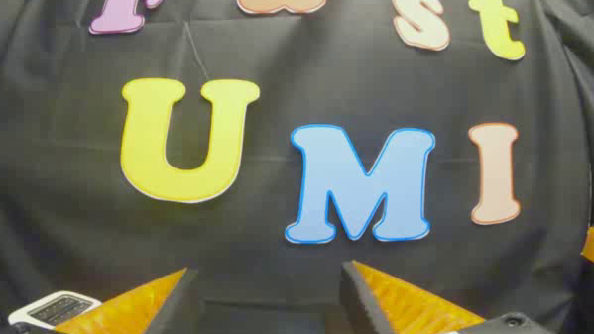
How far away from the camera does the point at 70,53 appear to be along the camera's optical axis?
0.670 m

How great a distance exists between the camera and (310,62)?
2.358 feet

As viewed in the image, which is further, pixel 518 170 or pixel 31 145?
pixel 518 170

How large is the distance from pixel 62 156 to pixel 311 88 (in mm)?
660

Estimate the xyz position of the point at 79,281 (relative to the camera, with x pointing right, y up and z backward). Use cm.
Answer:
(-56.4, -37.8, -65.7)

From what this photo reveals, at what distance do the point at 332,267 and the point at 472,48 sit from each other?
0.780 meters

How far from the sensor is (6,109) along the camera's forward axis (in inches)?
23.94

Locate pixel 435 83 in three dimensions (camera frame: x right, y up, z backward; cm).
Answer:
(37.0, 23.4, -74.9)

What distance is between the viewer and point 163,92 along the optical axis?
0.691 metres

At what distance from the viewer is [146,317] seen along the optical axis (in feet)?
0.336

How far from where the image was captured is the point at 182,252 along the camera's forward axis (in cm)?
68.9

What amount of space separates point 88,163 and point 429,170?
84.5 cm

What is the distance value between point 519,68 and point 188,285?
107.9 cm

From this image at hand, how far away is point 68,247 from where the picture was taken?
0.648m

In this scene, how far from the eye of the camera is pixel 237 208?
701 mm

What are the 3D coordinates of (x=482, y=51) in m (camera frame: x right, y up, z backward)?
(0.566, 0.364, -0.769)

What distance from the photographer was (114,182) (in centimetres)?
66.5

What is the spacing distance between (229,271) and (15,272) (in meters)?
0.684

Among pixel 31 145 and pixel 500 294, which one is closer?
pixel 31 145

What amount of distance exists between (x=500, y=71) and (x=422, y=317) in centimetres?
96.0
